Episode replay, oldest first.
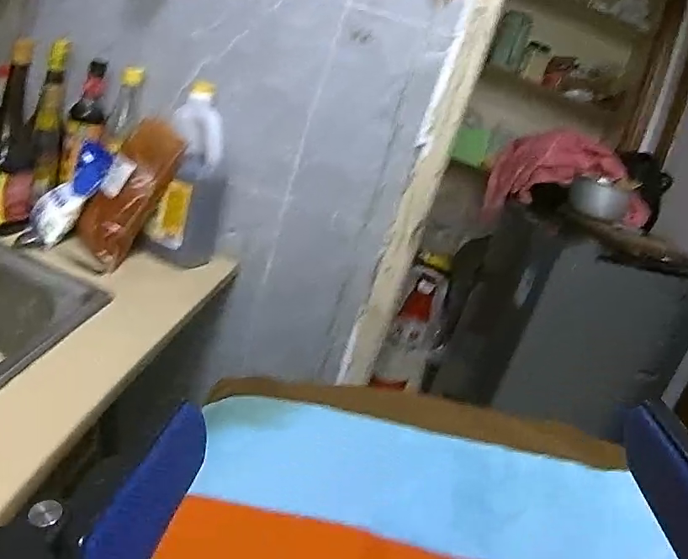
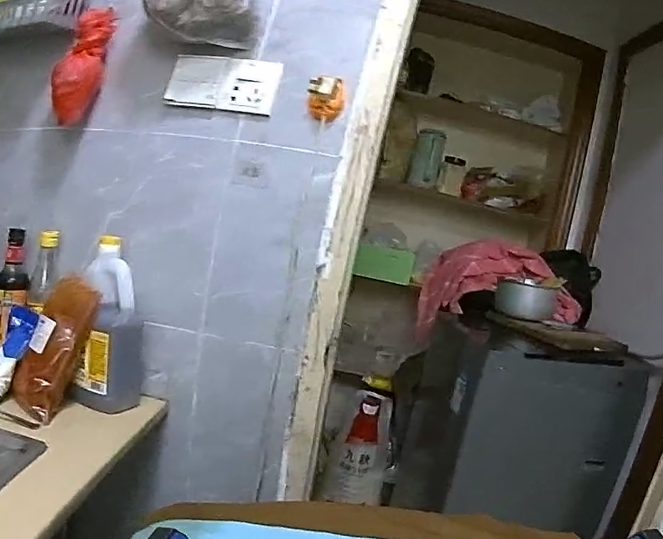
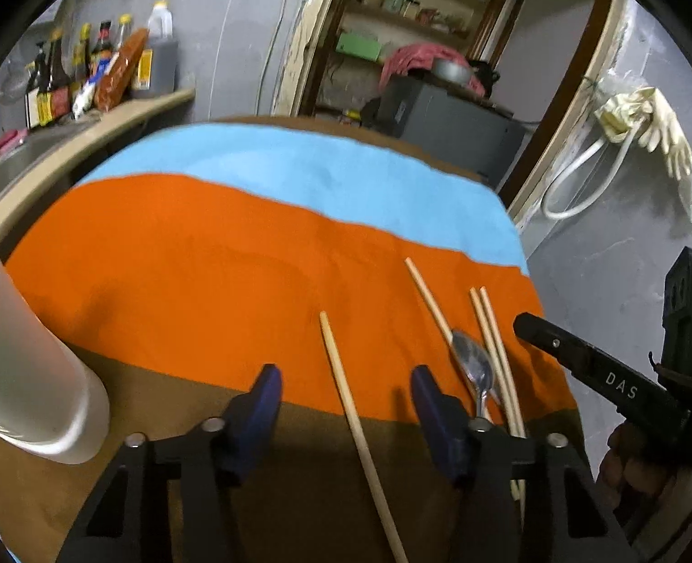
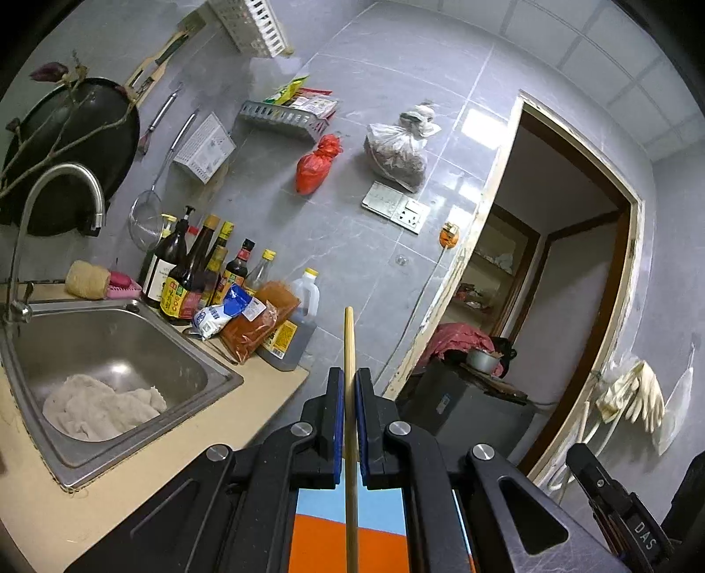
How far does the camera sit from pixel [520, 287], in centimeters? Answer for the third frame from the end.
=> 142.4 cm.
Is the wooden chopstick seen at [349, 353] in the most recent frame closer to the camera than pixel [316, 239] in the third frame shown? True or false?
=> True.
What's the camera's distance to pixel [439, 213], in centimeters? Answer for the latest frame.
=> 68.1 cm.
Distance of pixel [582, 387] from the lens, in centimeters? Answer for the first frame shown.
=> 121.4 cm.
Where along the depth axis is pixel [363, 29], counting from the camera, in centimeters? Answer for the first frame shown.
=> 66.9 cm.
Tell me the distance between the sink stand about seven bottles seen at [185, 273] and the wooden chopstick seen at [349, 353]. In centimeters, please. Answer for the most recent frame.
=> 55.3 cm.
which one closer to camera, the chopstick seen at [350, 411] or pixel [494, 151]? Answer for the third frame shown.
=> The chopstick seen at [350, 411].
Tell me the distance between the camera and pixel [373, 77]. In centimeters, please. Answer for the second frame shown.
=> 75.3 cm.
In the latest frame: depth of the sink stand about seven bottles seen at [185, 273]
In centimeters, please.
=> 53.2 cm.
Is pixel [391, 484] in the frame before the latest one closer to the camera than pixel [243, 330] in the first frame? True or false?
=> True.
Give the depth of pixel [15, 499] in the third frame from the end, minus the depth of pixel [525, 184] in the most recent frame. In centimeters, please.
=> -111.7 cm.
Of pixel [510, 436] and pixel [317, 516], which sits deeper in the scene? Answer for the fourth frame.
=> Pixel [510, 436].
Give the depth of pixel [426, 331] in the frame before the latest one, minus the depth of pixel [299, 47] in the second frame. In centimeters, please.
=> -57.0 cm.
